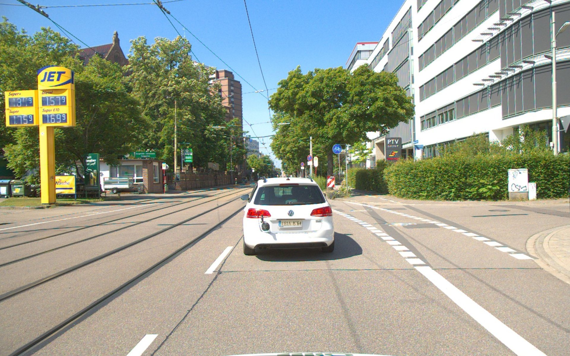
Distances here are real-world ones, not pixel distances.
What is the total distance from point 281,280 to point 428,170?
61.2ft

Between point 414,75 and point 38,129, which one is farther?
point 414,75

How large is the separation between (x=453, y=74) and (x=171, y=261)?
3791 cm

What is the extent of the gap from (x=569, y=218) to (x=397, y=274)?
904 centimetres

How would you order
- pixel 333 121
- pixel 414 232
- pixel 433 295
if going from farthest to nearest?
pixel 333 121
pixel 414 232
pixel 433 295

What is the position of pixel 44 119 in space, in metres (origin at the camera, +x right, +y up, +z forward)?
(-14.77, 3.17, 28.82)

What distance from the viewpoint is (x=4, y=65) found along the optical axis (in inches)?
2010

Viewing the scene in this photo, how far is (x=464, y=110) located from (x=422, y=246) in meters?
32.4

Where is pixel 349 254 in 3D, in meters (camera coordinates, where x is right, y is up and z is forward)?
(1.15, -1.46, 9.24)

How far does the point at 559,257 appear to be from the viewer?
826cm

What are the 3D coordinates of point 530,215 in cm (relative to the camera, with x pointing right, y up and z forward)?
(747, -118, 1484)

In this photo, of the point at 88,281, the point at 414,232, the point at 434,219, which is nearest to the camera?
the point at 88,281

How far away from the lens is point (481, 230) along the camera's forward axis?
11864mm

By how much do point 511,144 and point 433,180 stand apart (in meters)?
5.13

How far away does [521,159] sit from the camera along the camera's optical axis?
873 inches

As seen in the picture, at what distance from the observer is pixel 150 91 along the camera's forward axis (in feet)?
231

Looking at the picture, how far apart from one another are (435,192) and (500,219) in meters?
10.1

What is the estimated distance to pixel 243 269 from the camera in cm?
810

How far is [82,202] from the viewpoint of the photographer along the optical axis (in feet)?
104

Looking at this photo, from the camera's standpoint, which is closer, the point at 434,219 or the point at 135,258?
the point at 135,258

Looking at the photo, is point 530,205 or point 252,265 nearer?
point 252,265

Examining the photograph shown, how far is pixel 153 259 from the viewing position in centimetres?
912

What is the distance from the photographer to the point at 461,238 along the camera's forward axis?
1072 cm
